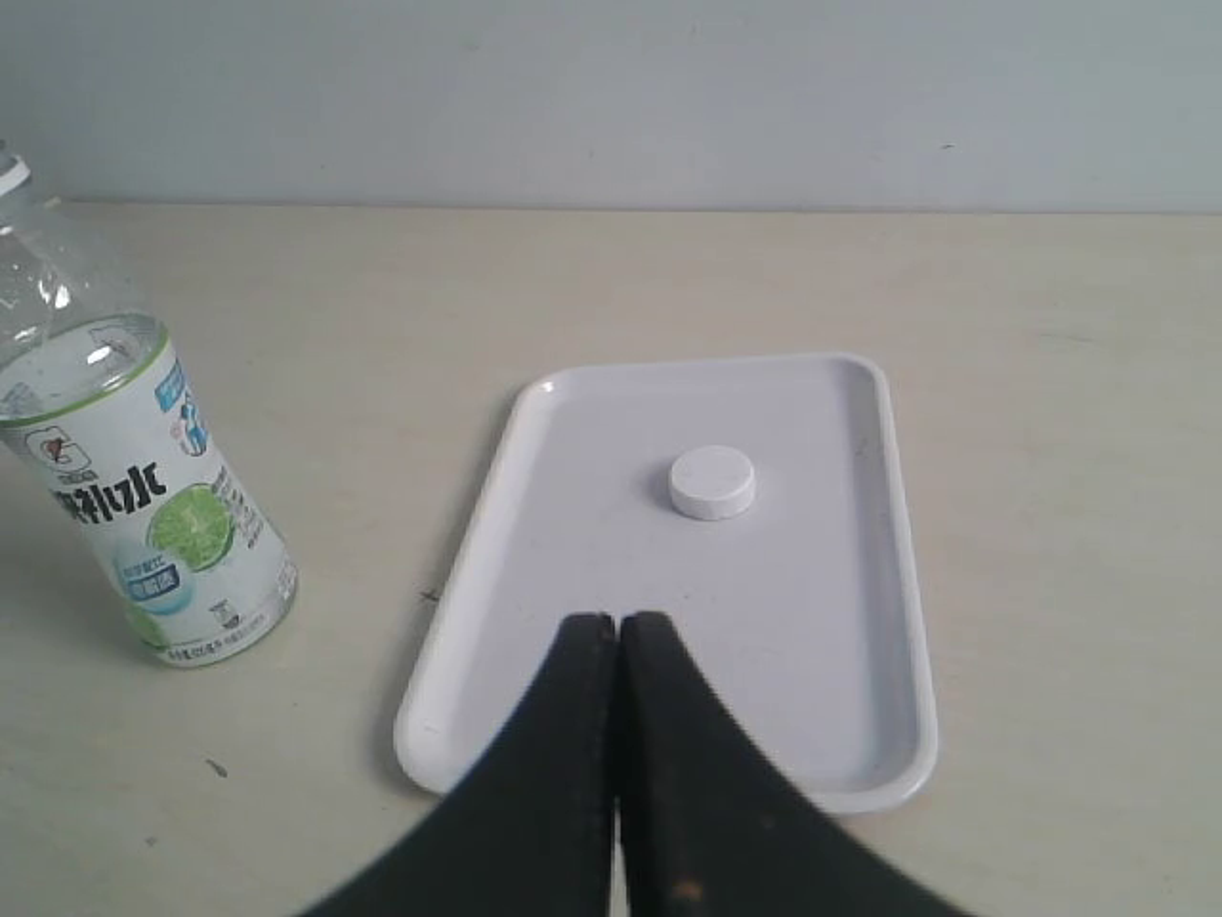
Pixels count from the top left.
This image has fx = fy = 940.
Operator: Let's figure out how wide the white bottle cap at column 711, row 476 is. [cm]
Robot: Best guess: 3.9cm.
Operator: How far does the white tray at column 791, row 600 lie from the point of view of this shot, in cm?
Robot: Estimated at 38.8cm.
